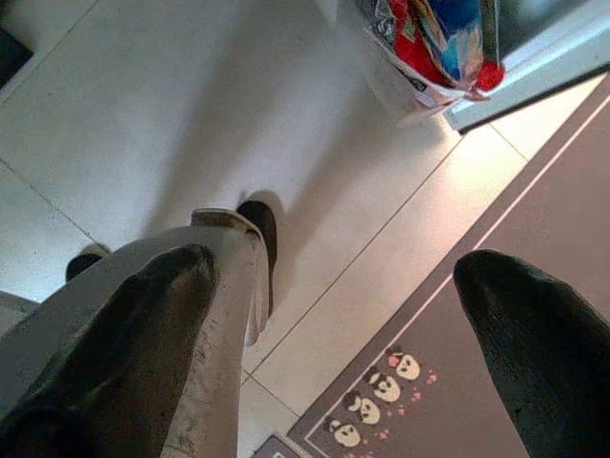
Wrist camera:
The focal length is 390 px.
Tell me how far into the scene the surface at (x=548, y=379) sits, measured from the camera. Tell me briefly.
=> Maybe 2.7 inches.
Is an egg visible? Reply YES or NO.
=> NO
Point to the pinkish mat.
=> (x=449, y=383)
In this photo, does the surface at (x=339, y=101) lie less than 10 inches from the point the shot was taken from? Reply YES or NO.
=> NO
